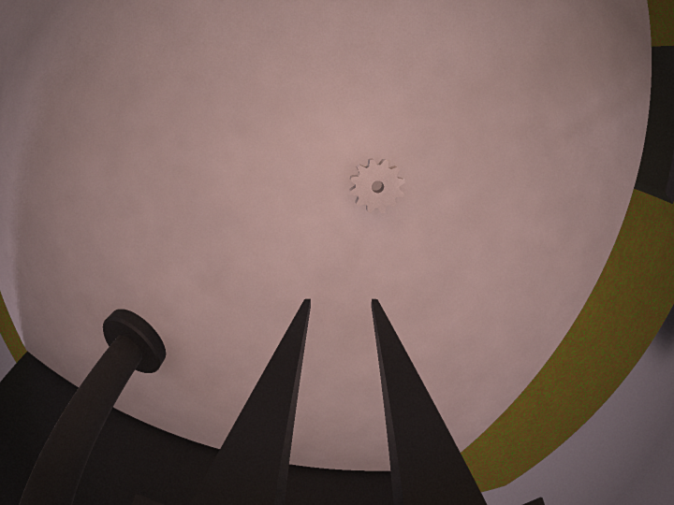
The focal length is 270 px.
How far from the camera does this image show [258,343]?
0.261 meters

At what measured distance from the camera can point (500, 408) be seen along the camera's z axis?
1.098 ft

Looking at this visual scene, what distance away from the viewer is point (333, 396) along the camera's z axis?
29.7cm

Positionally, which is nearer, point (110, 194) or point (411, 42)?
point (411, 42)

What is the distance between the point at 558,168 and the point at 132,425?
75.5 centimetres

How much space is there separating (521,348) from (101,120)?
1.724 feet

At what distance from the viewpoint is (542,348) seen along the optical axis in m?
0.281

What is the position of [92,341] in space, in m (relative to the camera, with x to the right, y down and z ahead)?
(-0.365, 0.133, 0.276)

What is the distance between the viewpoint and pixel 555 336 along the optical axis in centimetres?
27.4

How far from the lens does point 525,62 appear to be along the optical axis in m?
0.151

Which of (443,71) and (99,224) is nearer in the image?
(443,71)

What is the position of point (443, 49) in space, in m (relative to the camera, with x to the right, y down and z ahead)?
(0.079, -0.152, 0.154)

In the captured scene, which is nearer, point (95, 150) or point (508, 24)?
point (508, 24)

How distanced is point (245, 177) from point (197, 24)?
13.7cm

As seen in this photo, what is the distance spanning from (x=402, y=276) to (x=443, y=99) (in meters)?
0.149

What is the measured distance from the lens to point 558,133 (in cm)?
17.4

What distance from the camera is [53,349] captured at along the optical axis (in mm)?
298

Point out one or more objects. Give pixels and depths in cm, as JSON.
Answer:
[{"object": "gear", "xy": [381, 194], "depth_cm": 19.1}]
